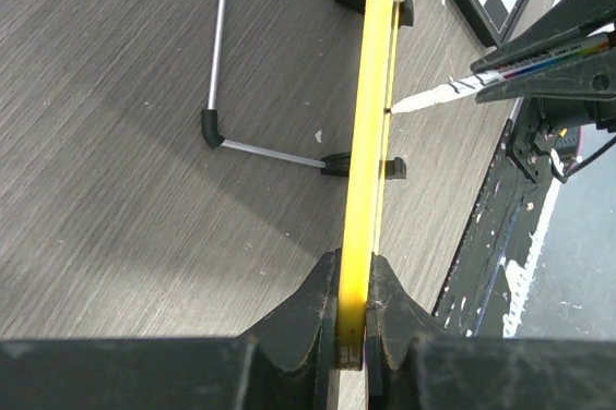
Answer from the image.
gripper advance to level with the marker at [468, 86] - 143 mm
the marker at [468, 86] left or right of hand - right
